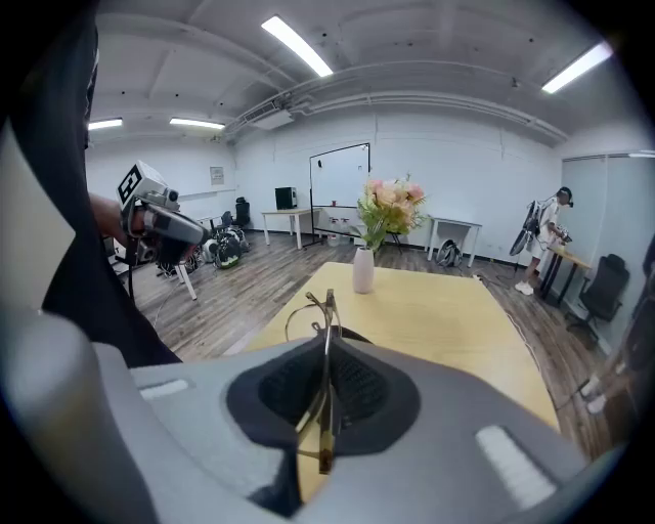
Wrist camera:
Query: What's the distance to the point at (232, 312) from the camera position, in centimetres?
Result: roughly 141.5 centimetres
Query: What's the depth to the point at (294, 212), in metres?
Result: roughly 2.887 metres
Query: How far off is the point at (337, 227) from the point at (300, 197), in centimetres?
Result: roughly 135.4 centimetres
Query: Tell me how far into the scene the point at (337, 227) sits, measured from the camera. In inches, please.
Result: roughly 132.8 inches
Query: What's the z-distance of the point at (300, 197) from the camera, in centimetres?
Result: roughly 376.8 centimetres
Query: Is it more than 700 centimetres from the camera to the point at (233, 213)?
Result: nope
